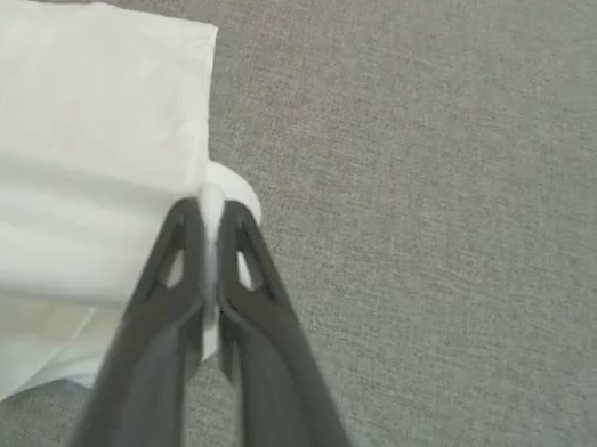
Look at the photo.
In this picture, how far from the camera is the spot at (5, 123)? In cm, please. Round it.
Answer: 17 centimetres, roughly.
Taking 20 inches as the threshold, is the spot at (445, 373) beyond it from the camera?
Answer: no
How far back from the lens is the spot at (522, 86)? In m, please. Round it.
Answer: I'd estimate 0.29 metres.
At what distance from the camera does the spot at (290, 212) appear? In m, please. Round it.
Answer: Estimated at 0.22 metres.
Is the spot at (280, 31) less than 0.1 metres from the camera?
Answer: no
